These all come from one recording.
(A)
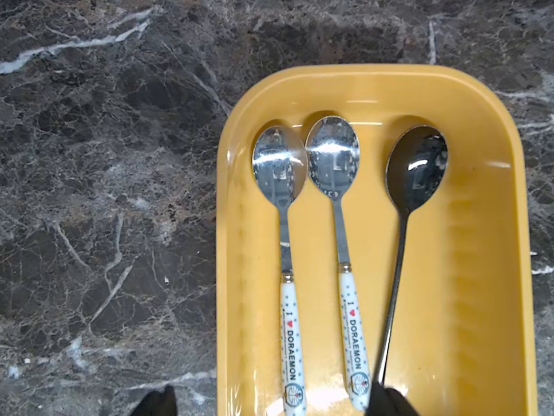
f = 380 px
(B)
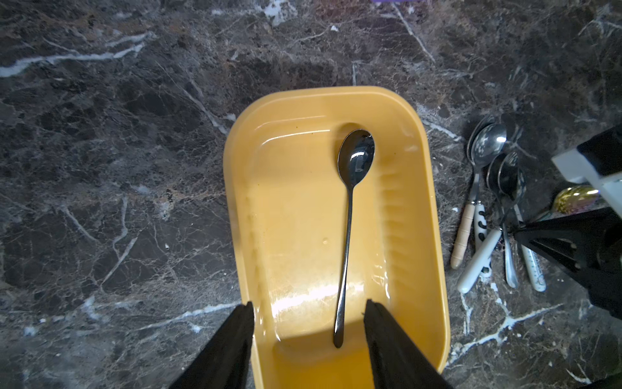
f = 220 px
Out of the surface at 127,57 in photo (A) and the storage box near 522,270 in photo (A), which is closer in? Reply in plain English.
Pretty sure it's the storage box near 522,270 in photo (A).
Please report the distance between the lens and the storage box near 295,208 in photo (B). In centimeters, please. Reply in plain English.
Close to 22.0 centimeters.
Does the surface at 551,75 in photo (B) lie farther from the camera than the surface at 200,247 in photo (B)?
yep
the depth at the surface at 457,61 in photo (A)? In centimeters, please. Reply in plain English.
27.5 centimeters from the camera.
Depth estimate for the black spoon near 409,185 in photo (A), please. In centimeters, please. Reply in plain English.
25.3 centimeters from the camera.
